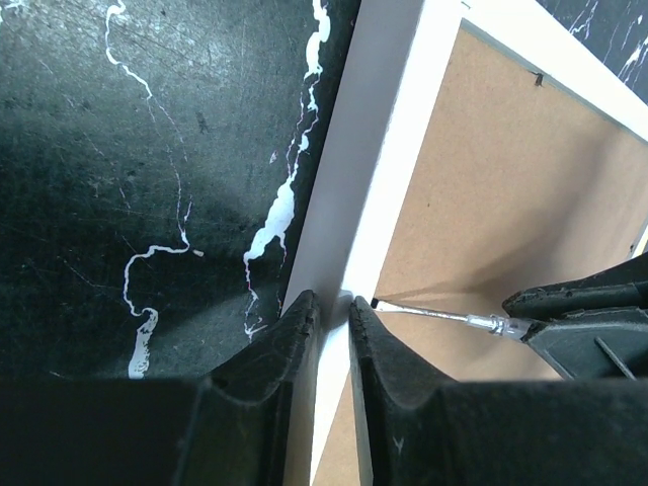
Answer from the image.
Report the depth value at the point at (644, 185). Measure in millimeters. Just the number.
366
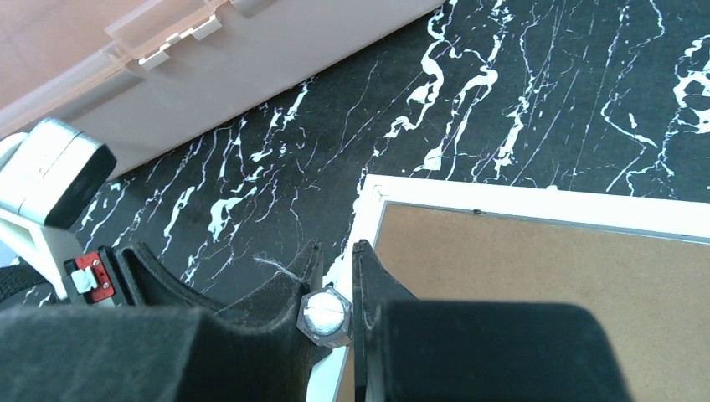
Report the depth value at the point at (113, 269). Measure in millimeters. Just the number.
152
